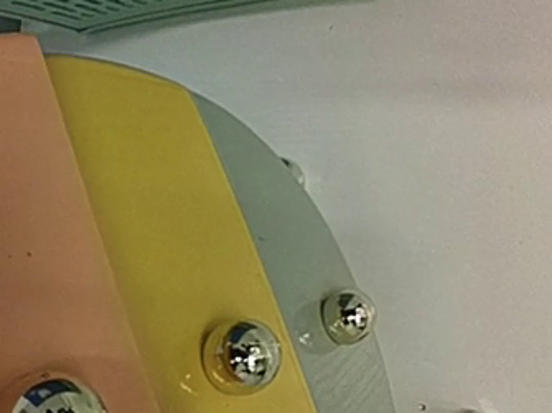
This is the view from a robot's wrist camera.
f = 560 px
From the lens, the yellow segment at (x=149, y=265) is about 15cm away.
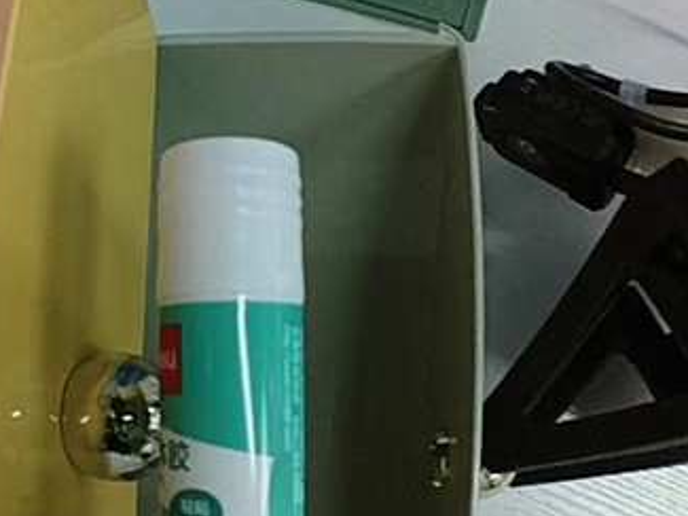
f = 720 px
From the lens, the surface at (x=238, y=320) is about 9cm away.
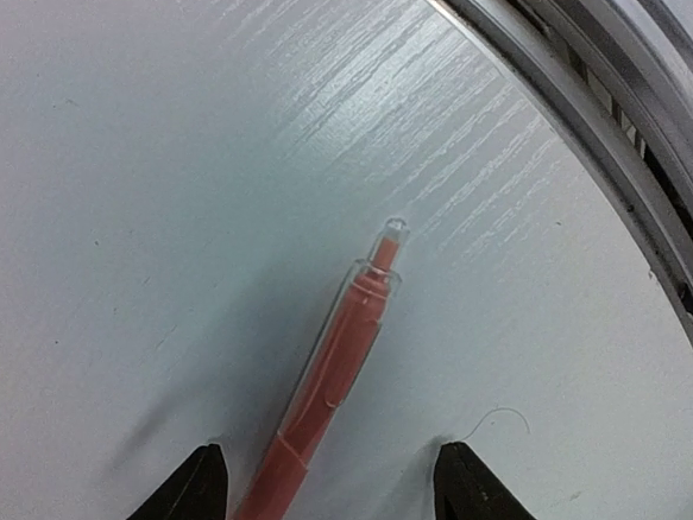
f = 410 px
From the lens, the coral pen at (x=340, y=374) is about 10cm away.
